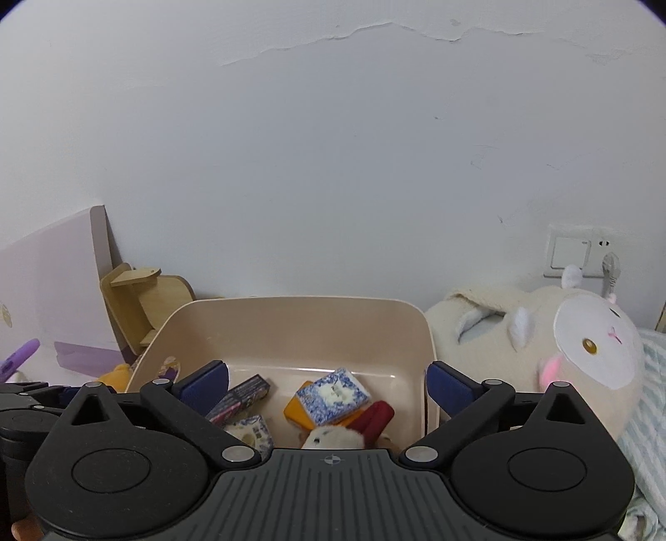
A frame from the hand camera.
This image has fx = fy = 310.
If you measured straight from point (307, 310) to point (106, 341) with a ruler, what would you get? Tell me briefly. The vector from point (307, 310) to point (106, 341) has a length of 49.6 centimetres.
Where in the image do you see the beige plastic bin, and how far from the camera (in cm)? (300, 316), 35.7 centimetres
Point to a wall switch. (575, 252)
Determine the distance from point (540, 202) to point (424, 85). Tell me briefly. The estimated distance from point (424, 85) to point (540, 202) is 24.5 centimetres.
